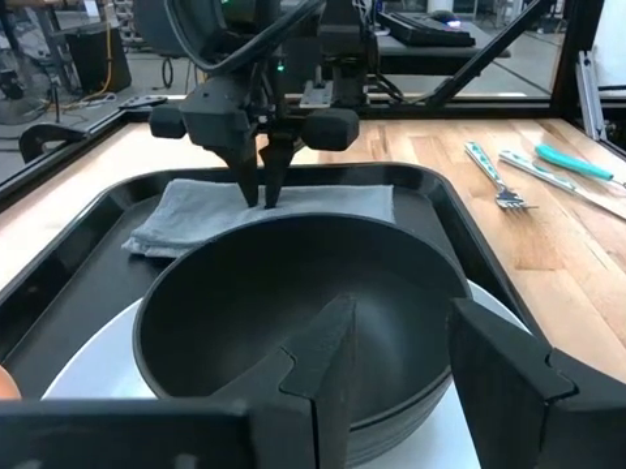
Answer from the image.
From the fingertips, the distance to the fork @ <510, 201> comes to 0.381 m.
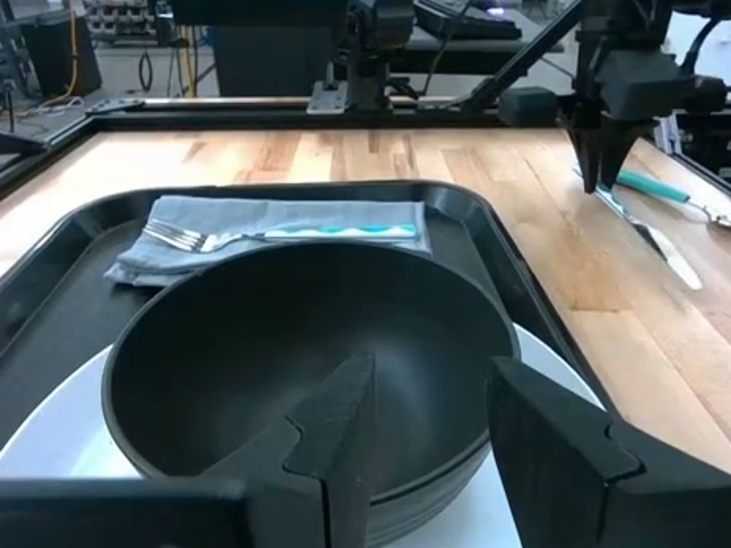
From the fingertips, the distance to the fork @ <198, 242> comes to 0.322 m.
